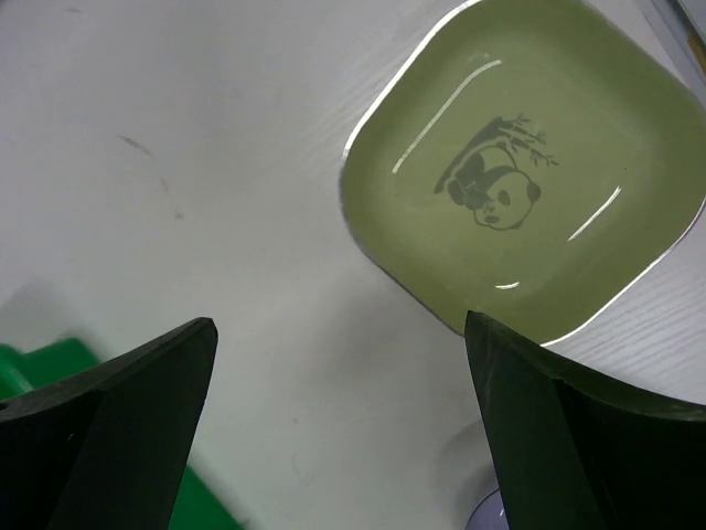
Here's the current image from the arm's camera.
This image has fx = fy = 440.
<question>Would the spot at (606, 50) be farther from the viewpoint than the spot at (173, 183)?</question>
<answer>no</answer>
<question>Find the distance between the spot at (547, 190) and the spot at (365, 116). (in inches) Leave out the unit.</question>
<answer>4</answer>
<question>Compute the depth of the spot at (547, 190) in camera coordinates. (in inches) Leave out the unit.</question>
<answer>9</answer>
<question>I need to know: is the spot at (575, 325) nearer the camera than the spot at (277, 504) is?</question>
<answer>yes</answer>
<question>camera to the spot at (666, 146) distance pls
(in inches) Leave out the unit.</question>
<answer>8</answer>
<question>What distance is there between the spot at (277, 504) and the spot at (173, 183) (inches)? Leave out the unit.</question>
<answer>9</answer>
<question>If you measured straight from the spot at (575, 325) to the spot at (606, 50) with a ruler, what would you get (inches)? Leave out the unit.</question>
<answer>5</answer>
